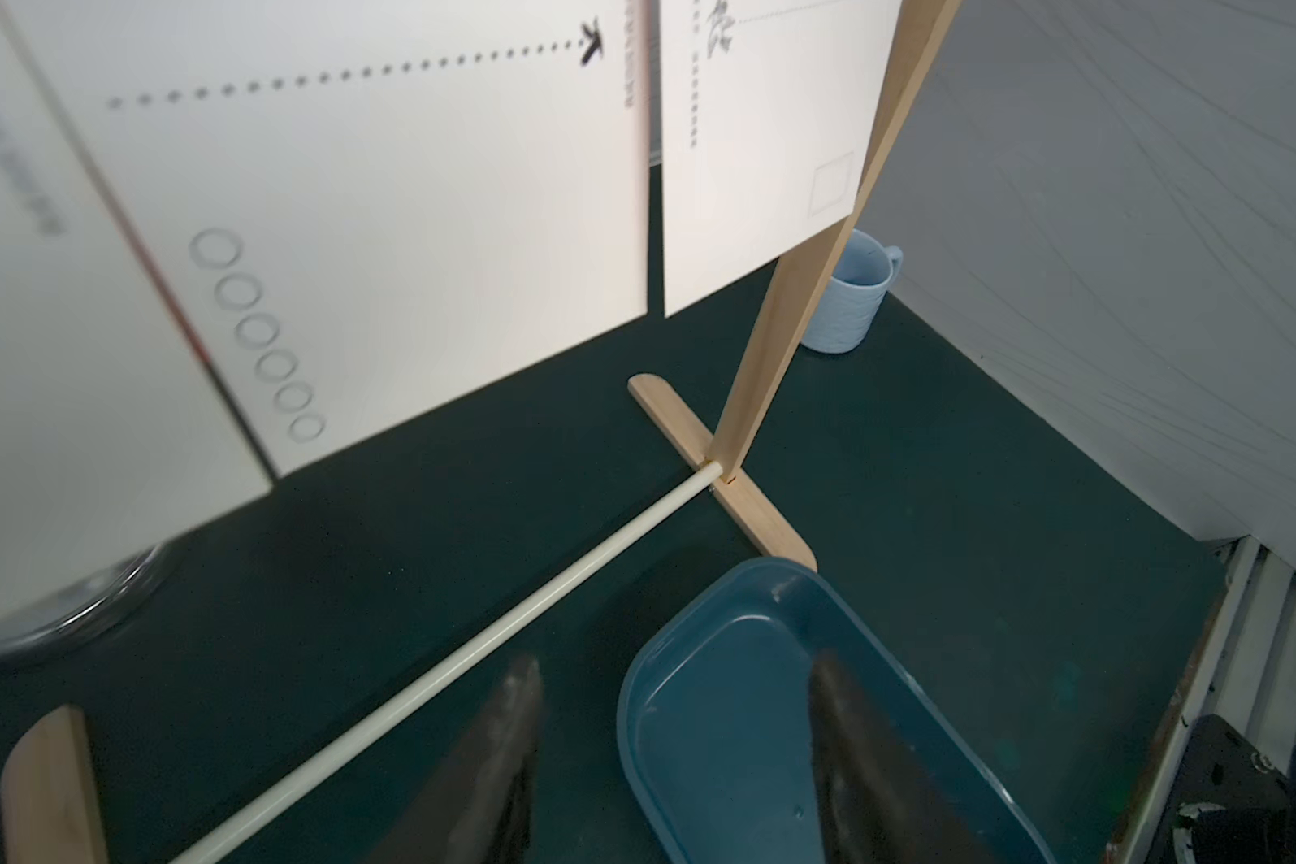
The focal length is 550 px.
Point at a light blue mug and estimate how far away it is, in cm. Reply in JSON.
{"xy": [869, 263], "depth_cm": 57.5}
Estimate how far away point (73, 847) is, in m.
0.271
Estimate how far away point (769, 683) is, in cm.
37.4
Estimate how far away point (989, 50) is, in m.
0.531
